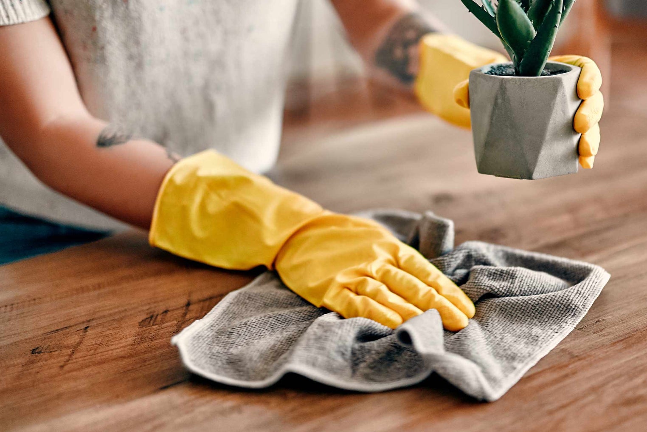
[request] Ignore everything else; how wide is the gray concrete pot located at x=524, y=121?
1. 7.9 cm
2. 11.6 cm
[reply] 2. 11.6 cm
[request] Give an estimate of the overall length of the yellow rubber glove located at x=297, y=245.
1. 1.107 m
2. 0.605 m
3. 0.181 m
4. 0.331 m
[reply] 4. 0.331 m
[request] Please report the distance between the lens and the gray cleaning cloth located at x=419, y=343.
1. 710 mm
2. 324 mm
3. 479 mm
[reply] 1. 710 mm
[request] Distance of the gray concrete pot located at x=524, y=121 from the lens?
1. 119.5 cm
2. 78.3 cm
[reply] 2. 78.3 cm
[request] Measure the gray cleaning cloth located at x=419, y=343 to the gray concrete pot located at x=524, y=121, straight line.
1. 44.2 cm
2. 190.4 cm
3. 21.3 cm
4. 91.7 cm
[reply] 3. 21.3 cm
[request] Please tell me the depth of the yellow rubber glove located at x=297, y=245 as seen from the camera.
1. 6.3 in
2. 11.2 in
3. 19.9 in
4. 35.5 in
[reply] 4. 35.5 in
